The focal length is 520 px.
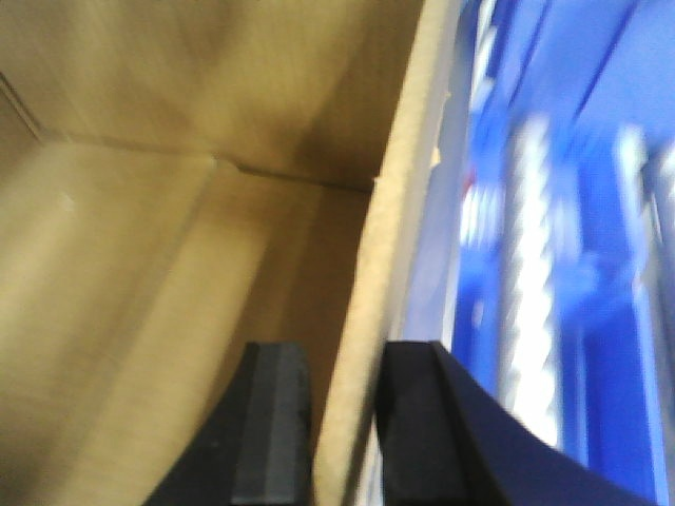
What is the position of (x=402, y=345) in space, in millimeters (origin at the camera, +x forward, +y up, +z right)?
(112, -23, 14)

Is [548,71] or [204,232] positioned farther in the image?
[548,71]

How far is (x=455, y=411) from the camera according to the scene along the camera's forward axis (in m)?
0.087

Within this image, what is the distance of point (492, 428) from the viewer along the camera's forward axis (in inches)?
3.12

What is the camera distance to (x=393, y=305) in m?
0.122

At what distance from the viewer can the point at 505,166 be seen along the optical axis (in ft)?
1.764

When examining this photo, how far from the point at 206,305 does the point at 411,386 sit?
228 millimetres

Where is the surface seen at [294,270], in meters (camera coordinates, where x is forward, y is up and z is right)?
(0.319, -0.021, -0.027)

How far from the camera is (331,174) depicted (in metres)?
0.345

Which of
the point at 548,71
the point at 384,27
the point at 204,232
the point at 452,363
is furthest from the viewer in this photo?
the point at 548,71

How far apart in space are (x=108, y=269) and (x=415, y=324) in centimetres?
19.5

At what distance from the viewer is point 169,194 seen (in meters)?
0.358

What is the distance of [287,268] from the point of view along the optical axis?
1.047 feet

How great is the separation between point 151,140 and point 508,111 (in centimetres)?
37.9

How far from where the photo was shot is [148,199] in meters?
0.357

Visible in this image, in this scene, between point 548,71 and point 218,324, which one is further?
point 548,71

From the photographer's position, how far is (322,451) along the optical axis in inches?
3.60

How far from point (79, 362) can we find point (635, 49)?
51.8cm

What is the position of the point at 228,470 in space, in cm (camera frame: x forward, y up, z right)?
(7.3, -3.3, -1.5)

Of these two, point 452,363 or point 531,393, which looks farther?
point 531,393

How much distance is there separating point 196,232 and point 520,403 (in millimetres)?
259

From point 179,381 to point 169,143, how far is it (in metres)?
0.165

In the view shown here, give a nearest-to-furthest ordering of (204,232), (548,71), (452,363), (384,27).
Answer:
(452,363) < (384,27) < (204,232) < (548,71)
